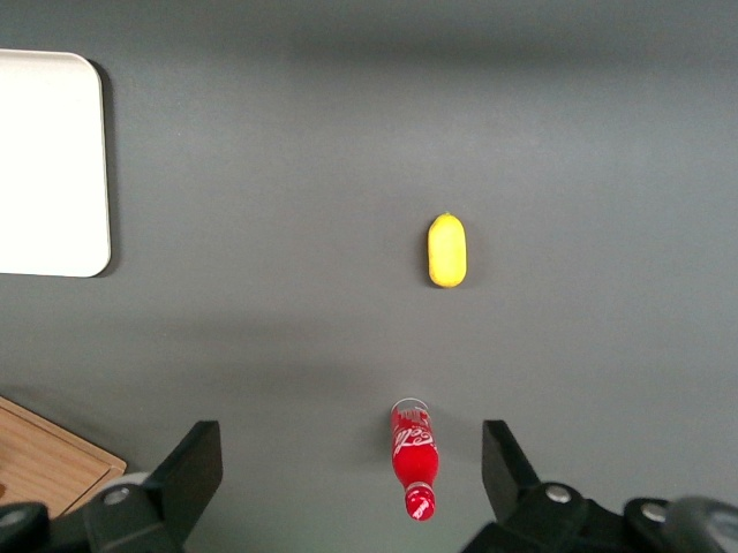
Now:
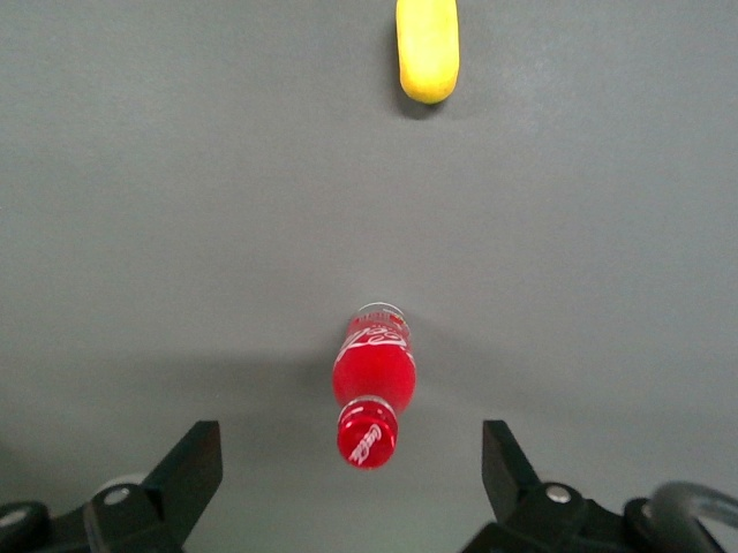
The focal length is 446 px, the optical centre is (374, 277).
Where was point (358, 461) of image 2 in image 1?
[416, 517]
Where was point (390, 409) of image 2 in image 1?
[431, 489]
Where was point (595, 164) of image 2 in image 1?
[548, 316]
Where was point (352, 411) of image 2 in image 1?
[413, 492]
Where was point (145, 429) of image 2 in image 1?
[256, 475]
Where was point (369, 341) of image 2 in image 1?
[414, 442]
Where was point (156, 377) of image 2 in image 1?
[264, 443]
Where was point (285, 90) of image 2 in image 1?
[355, 269]
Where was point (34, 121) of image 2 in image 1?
[193, 285]
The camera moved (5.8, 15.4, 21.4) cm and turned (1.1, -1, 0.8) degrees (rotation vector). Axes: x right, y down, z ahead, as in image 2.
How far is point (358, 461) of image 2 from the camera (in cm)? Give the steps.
In image 1: (416, 517)
Lens distortion: small
With the camera's turn undone = (416, 517) rotated by (-1.1, 1, -0.8) degrees = (428, 528)
Disparity in x = 428 - 358 = 70 px
Pixels from centre = 428 - 374 = 54 px
Depth = (focal length · move right - pixels from centre · move ahead) / disparity = (446 · 5.8 - 54 · 21.4) / 70 = (2586.8 - 1155.6) / 70 = 1431.2 / 70 = 20.4 cm
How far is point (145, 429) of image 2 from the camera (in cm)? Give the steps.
In image 1: (256, 475)
Lens distortion: small
With the camera's turn undone = (256, 475) rotated by (-1.1, 1, -0.8) degrees = (266, 486)
Disparity in x = 266 - 145 = 121 px
Pixels from centre = 266 - 374 = -108 px
Depth = (focal length · move right - pixels from centre · move ahead) / disparity = (446 · 5.8 - (-108) · 21.4) / 121 = (2586.8 - (-2311.2)) / 121 = 4898 / 121 = 40.5 cm
